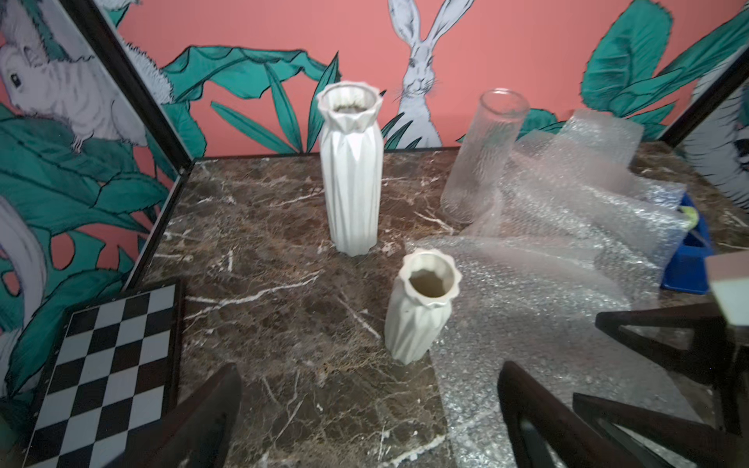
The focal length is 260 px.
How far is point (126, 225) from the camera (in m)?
0.466
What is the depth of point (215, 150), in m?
0.606
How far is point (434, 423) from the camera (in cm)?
31.3
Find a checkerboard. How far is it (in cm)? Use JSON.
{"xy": [109, 365], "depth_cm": 32.0}
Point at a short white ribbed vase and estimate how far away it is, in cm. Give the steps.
Position in the image: (421, 312)
Endpoints: (390, 295), (449, 317)
Apparent size = √((449 − 390)² + (317 − 295)²) = 63 px
Physical size ≈ 5.7 cm
Distance from the camera = focal length × physical size / apparent size = 260 × 5.7 / 63 = 23.5 cm
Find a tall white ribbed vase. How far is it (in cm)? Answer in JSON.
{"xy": [350, 170], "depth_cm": 30.4}
